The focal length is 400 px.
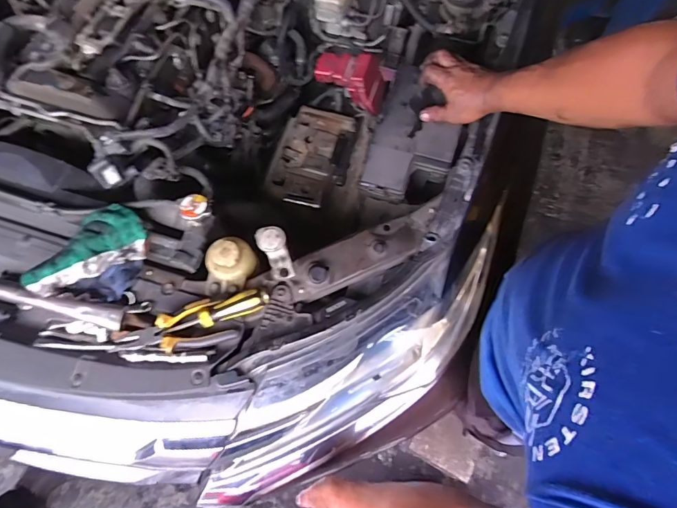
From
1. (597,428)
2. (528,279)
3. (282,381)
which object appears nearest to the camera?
(597,428)

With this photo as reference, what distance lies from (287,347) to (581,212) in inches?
68.72

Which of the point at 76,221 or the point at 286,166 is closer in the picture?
the point at 76,221

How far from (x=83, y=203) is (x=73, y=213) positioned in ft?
0.078

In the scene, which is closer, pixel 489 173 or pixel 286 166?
pixel 286 166

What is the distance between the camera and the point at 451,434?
1.294m

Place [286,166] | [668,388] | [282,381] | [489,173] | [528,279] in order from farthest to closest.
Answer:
[489,173], [286,166], [282,381], [528,279], [668,388]

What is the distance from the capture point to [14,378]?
0.608m

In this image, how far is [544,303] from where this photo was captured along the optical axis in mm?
355

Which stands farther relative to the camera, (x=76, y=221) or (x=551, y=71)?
(x=76, y=221)

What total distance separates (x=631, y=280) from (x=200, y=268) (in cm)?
58.1

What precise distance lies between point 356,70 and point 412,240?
1.092 ft

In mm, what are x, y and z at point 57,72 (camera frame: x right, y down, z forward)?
(-511, -330, 733)

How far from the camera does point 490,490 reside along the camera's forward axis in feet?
4.836

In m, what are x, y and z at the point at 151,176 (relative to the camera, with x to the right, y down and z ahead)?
(-0.321, -0.133, 0.692)

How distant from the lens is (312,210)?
0.885 m

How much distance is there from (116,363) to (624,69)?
0.746m

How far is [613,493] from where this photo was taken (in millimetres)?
193

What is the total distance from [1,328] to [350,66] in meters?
0.737

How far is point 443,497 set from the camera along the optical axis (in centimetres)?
45.1

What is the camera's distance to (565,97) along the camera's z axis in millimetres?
491

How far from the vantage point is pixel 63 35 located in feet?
2.513

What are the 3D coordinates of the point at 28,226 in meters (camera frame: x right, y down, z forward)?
(-0.523, -0.046, 0.675)
